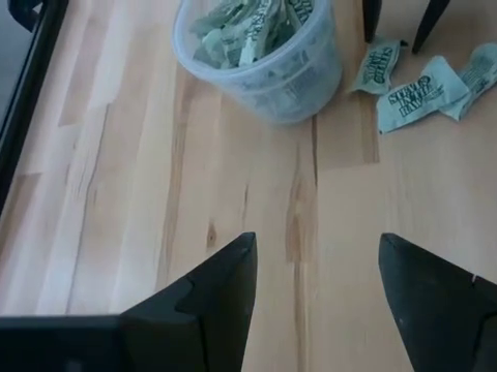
Q: Tell me the distance from the camera to the green packet near (415, 98).
A: 22 cm.
Q: Tell me the distance from the camera to the green-and-white sachet near (372, 81).
A: 24 cm.
Q: Before approaching the green-and-white sachet near (372, 81), how far must I move horizontally and vertically to be lined up?
A: Right 5 cm, up 5 cm.
Q: To center the gripper on the green packet near (415, 98), go left or right?
A: Right.
